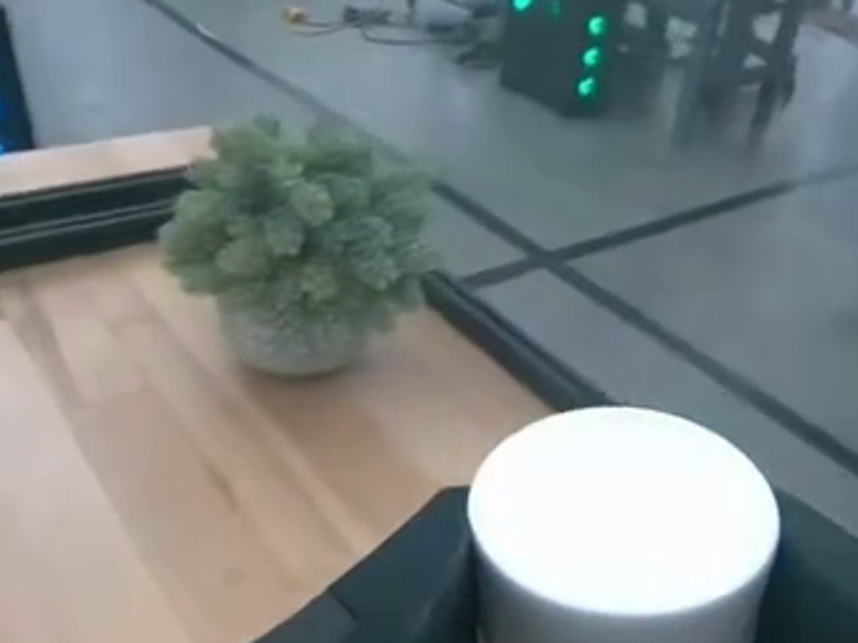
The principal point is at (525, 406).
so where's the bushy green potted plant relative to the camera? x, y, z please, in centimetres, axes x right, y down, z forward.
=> (-11.5, -8.2, 40.9)
